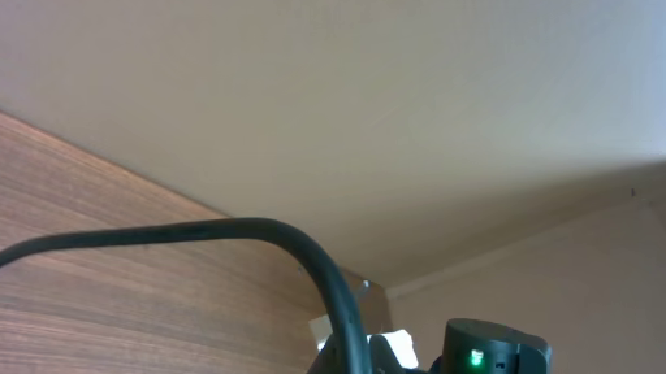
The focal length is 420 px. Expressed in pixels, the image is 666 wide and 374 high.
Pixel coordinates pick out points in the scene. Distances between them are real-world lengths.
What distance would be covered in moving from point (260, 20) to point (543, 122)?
468mm

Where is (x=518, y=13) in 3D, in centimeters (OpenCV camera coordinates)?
(22.7, -21.2, 50.7)

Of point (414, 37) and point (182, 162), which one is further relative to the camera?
point (182, 162)

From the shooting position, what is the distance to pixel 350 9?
47.9cm

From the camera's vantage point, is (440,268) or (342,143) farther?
(440,268)

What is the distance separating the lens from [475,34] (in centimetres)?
52.3

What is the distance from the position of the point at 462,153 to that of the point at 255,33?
393 millimetres

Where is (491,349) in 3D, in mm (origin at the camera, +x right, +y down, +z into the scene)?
(99, 102, 254)

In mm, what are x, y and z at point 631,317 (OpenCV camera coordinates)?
(586, 256, 773)

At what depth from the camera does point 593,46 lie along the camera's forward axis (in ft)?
1.832

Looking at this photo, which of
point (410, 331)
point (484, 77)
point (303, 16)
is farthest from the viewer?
point (410, 331)

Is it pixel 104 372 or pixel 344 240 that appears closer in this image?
pixel 104 372

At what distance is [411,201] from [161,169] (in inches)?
17.29

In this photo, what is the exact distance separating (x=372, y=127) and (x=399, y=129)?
0.044 meters

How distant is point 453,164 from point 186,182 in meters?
0.444

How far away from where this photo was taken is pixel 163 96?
0.547m

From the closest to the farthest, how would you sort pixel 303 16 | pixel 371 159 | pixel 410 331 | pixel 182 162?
pixel 303 16
pixel 182 162
pixel 371 159
pixel 410 331

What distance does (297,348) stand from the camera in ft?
2.476

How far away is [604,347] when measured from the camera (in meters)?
0.779

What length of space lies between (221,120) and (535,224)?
0.729m

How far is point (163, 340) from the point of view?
1.844ft

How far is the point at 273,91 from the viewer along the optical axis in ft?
1.837

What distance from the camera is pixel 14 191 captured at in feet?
1.661
